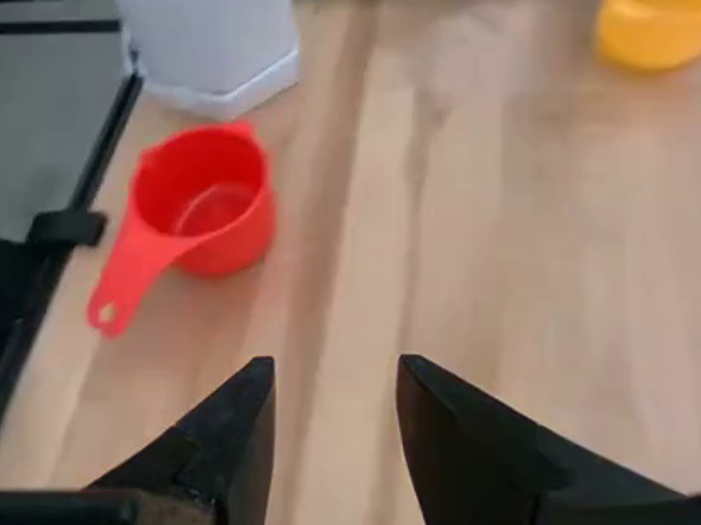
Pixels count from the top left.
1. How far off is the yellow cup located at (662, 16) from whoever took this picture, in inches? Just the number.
14.0
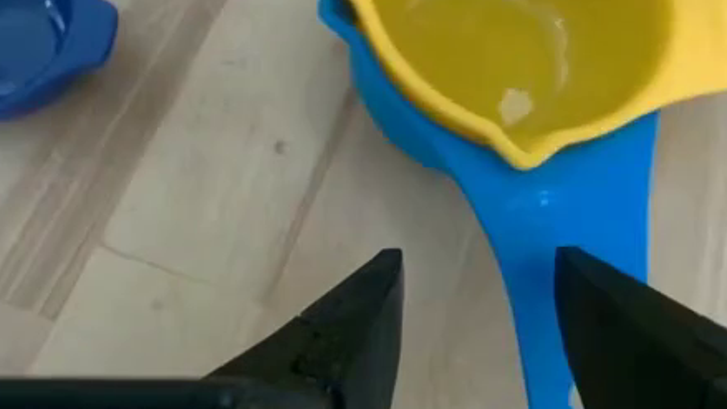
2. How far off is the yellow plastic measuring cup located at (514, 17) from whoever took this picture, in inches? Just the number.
6.0
